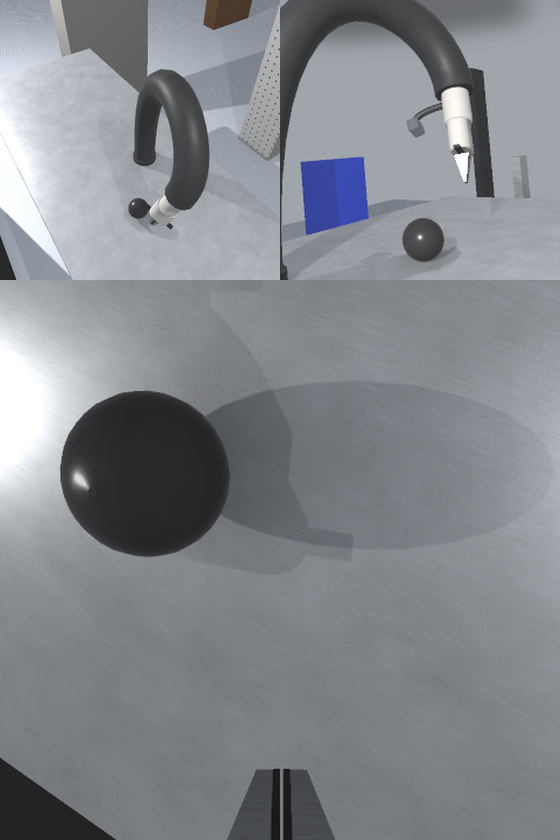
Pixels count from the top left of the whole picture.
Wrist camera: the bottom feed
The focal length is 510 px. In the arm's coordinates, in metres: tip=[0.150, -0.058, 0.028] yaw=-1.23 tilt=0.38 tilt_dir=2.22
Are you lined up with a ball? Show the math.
Ball: pixel (145, 473)
Where the gripper would land: (371, 604)
Error right in the picture ≈ -0.071 m
Error up in the picture ≈ 0.064 m
Picture right, in the arm's axes = (cos(yaw), sin(yaw)) = (cos(-1.23), sin(-1.23)) = (0.334, -0.942)
Picture up, in the arm's axes = (-sin(yaw), cos(yaw)) = (0.942, 0.334)
Move = error right × picture right + error up × picture up = -0.071 × (0.334, -0.942) + 0.064 × (0.942, 0.334) = (0.037, 0.088) m
Target = tip + move = (0.150, -0.058) + (0.037, 0.088) = (0.187, 0.030) m
Length of the move = √(0.037² + 0.088²) = 0.095 m
Lined up (within 0.02 m)? 0.095 ≥ 0.02, so no
